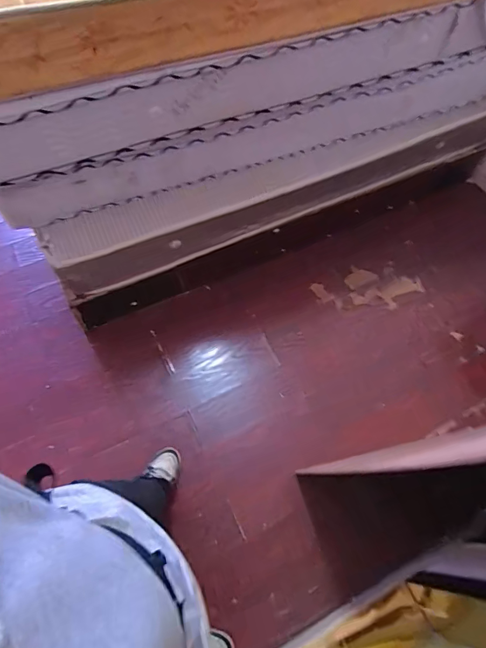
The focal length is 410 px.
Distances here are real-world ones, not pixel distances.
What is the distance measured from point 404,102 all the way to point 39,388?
5.489 ft

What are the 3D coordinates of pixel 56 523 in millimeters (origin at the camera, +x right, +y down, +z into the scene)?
(-168, 176, 374)

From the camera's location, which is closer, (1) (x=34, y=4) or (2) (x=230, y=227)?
(1) (x=34, y=4)

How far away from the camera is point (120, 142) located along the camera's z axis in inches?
43.14

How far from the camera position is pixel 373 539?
4.263 ft

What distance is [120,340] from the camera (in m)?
1.55

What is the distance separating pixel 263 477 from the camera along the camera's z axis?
1359 mm

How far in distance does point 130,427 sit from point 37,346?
48.0cm

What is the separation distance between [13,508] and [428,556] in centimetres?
122.6

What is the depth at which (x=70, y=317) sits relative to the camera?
1556 mm

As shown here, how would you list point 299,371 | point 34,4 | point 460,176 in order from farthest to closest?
point 460,176 → point 299,371 → point 34,4

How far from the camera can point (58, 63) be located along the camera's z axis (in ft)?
2.91

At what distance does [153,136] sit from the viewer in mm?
1125

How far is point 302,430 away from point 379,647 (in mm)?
593

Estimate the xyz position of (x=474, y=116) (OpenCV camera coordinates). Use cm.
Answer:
(89.6, -81.2, 157.3)

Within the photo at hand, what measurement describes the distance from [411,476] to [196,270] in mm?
1026

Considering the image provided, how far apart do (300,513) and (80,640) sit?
1.16 metres

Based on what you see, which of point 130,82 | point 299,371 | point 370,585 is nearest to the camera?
point 130,82

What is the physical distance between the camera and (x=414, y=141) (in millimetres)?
1552

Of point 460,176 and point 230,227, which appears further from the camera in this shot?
point 460,176

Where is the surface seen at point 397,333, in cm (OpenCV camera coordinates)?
(59.4, 3.1, 162.4)

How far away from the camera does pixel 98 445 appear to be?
4.595ft

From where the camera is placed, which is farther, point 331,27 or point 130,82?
point 331,27
